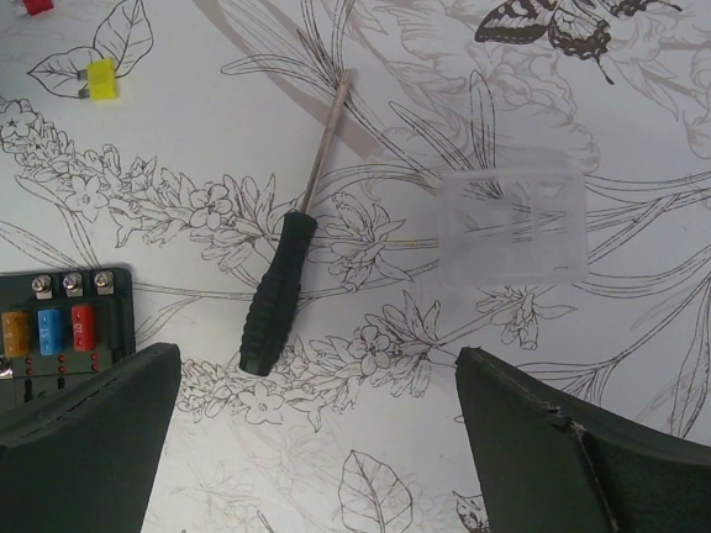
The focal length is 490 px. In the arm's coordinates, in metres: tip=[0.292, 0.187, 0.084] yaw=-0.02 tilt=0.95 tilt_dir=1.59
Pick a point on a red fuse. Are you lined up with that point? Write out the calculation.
Red fuse: at (83, 317)
Spot straight below the gripper: (322, 349)
Error right in the image: about -0.098 m
Error up in the image: about 0.014 m
Image right, in the arm's axes = (cos(yaw), sin(yaw)) = (cos(-0.02), sin(-0.02)) = (1.000, -0.020)
Image up, in the arm's axes = (-sin(yaw), cos(yaw)) = (0.020, 1.000)
Move = error right * image right + error up * image up = -0.098 * (1.000, -0.020) + 0.014 * (0.020, 1.000) = (-0.098, 0.016) m
New position = tip + move = (0.292, 0.187) + (-0.098, 0.016) = (0.194, 0.203) m
Distance to move = sqrt((-0.098)^2 + 0.016^2) = 0.099 m
Lined up (within 0.02 m)? 0.099 >= 0.02, so no
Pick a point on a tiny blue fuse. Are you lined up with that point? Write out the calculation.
Tiny blue fuse: at (51, 330)
Spot straight below the gripper: (322, 349)
Error right in the image: about -0.111 m
Error up in the image: about 0.009 m
Image right, in the arm's axes = (cos(yaw), sin(yaw)) = (cos(-0.02), sin(-0.02)) = (1.000, -0.020)
Image up, in the arm's axes = (-sin(yaw), cos(yaw)) = (0.020, 1.000)
Move = error right * image right + error up * image up = -0.111 * (1.000, -0.020) + 0.009 * (0.020, 1.000) = (-0.111, 0.011) m
New position = tip + move = (0.292, 0.187) + (-0.111, 0.011) = (0.181, 0.198) m
Distance to move = sqrt((-0.111)^2 + 0.011^2) = 0.112 m
Lined up (within 0.02 m)? 0.112 >= 0.02, so no
